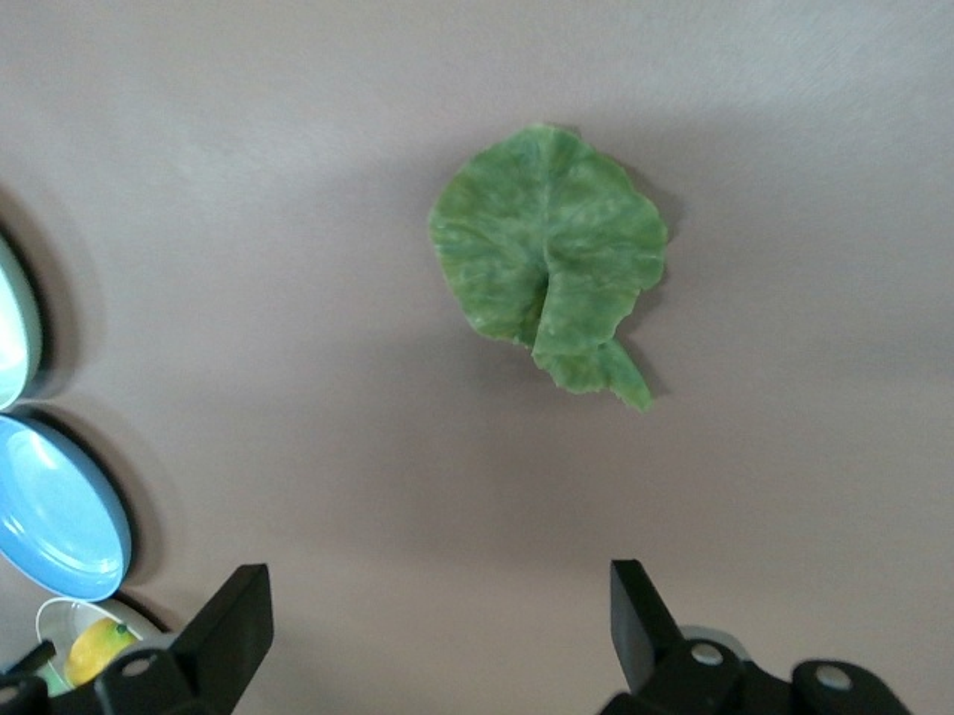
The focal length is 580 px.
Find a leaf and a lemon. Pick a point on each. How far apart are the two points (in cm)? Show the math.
Leaf: at (547, 242), depth ≈ 28.4 cm
Lemon: at (108, 636), depth ≈ 52.6 cm
Difference in the image plane ≈ 48.9 cm
Depth difference = 52.6 − 28.4 = 24.2 cm
Straight-line distance = √(difference in the image plane² + depth difference²) = √(48.9² + 24.2²) = 54.6 cm
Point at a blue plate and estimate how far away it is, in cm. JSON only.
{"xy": [64, 525], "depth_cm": 53.7}
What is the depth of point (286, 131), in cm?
31.3
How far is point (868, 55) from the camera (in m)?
0.218
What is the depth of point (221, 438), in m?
0.426
